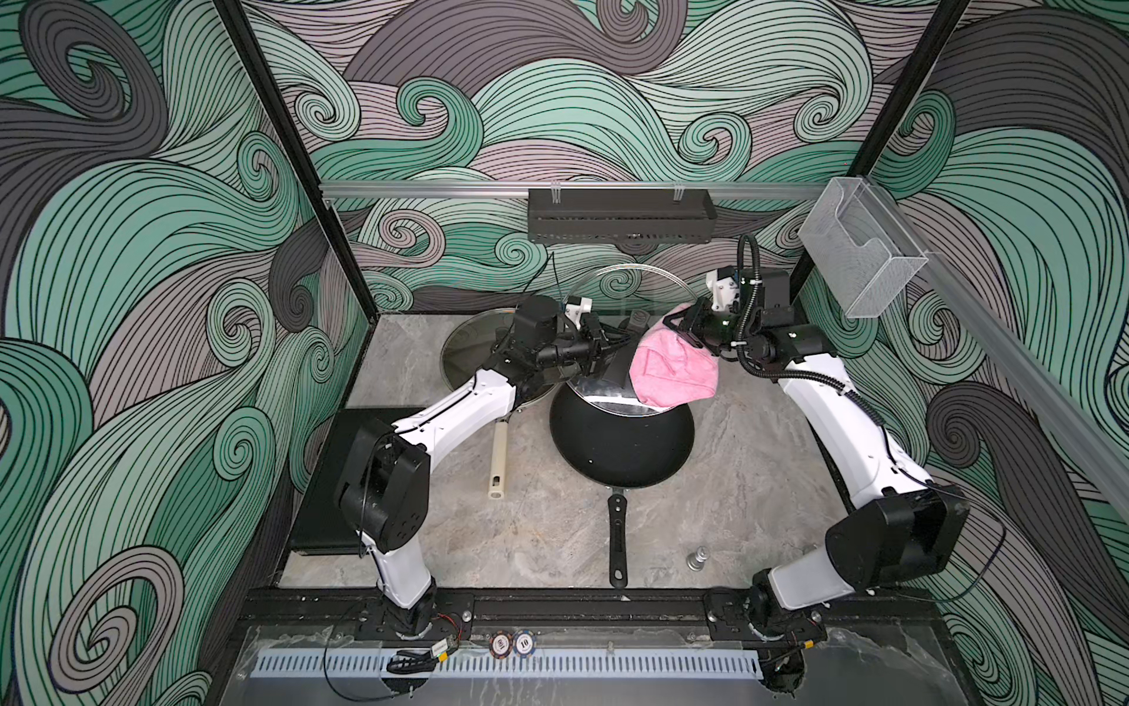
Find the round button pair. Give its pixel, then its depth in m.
(502, 644), 0.721 m
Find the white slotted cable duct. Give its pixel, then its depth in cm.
(267, 665), 70.9 cm
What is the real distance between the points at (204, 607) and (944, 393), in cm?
129.1
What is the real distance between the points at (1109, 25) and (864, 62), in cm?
31.4
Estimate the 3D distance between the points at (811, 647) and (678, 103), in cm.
100.7
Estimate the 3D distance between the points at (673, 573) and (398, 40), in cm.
110.0
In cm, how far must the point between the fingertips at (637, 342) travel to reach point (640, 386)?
8.3
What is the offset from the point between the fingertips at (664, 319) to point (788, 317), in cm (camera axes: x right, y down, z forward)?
12.5, 1.2, -19.3
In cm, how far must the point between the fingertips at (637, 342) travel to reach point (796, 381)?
27.7
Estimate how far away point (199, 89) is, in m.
0.677
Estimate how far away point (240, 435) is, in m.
0.766
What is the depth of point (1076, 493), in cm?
56.1
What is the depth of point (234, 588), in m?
0.745
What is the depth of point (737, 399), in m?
1.054
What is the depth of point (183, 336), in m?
0.647
